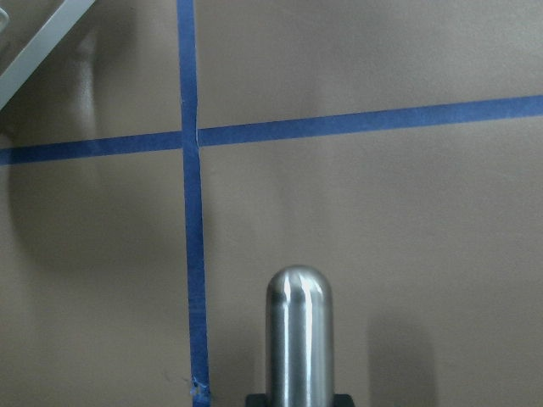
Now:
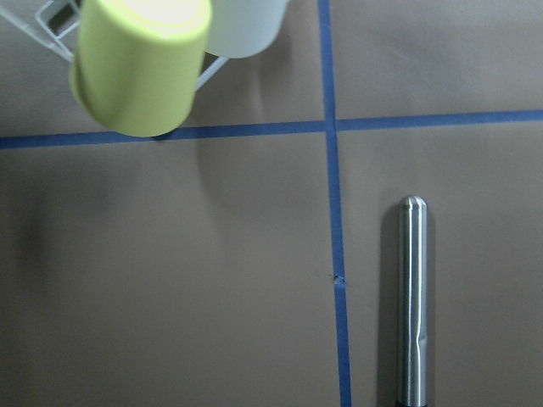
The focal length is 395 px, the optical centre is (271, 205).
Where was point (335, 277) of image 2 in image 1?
[194, 384]
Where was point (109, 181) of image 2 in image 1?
out of view
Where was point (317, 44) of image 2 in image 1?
[173, 16]
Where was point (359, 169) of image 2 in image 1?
[234, 206]
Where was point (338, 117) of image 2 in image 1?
[201, 125]
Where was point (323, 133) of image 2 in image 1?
[180, 151]
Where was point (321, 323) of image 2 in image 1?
out of view
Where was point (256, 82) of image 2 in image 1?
[87, 80]
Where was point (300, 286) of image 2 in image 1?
[142, 393]
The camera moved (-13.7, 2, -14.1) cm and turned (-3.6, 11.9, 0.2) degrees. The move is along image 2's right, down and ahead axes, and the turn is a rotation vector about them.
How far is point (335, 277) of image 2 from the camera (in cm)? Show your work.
In image 1: (194, 384)
Lens distortion: small
Without the rotation = (194, 384) rotated by (3.6, -11.9, -0.2) degrees = (108, 366)
Parallax in x = 108 - 335 = -227 px
Pixels from centre = 108 - 271 = -163 px
Depth = (focal length * move right - pixels from centre * move ahead) / parallax = (395 * (-13.7) - (-163) * (-14.1)) / (-227) = (-5411.5 - 2298.3) / (-227) = -7709.8 / (-227) = 34.0 cm
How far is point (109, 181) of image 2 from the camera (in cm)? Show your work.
In image 1: out of view, so can't triangulate
Depth by eye ~ 33.4 cm
